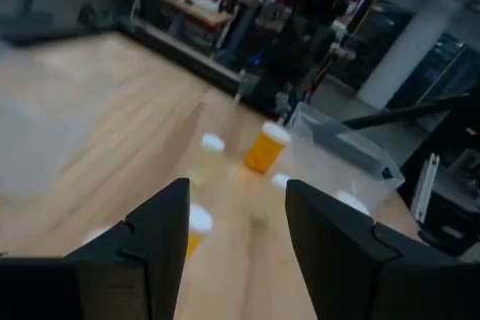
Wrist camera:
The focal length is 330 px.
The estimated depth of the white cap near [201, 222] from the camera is 0.248 meters.
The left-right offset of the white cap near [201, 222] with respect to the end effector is 0.018 meters to the left.
